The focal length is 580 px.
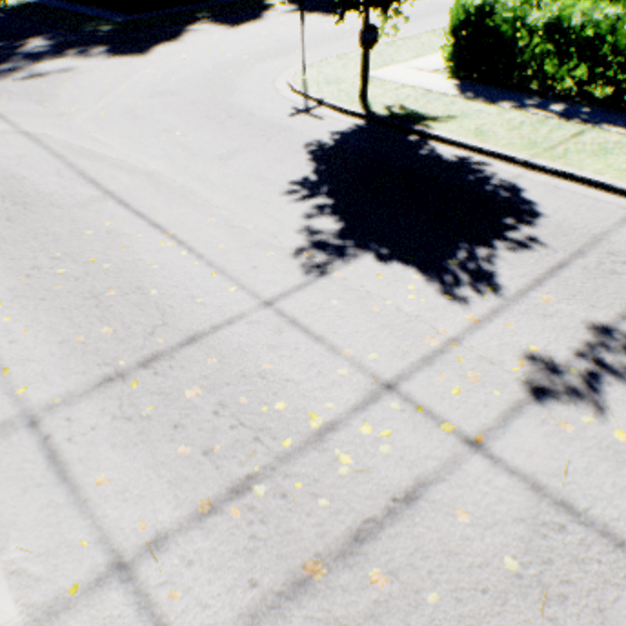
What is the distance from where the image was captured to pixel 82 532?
433 centimetres

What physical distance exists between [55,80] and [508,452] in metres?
15.2

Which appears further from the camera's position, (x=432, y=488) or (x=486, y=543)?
(x=432, y=488)

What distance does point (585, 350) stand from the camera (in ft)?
19.5

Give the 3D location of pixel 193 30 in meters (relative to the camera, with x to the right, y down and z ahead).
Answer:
(-4.37, -10.35, 20.13)

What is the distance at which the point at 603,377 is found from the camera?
5637 millimetres

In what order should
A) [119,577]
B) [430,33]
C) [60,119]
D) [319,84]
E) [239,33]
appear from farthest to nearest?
[239,33] → [430,33] → [319,84] → [60,119] → [119,577]

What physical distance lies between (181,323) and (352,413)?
2217mm

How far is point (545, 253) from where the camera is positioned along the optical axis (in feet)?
24.2

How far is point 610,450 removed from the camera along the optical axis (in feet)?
16.3

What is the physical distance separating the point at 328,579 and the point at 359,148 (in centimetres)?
791

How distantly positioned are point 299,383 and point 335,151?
19.3 ft

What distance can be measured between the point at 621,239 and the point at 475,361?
128 inches

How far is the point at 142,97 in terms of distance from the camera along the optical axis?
13341 mm

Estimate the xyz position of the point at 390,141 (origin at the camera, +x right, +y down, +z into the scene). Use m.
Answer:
(1.39, -3.19, 10.62)

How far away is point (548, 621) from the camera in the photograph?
392 centimetres

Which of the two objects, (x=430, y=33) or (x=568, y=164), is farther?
(x=430, y=33)

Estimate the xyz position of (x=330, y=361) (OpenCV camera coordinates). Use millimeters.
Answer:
(148, 452, 5818)

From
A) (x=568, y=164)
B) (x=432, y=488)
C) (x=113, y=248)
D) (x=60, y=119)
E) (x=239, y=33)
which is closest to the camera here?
(x=432, y=488)

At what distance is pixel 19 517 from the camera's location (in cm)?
442

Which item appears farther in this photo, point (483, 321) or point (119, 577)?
point (483, 321)

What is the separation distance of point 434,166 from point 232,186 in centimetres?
335

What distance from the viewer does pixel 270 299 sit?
666 cm
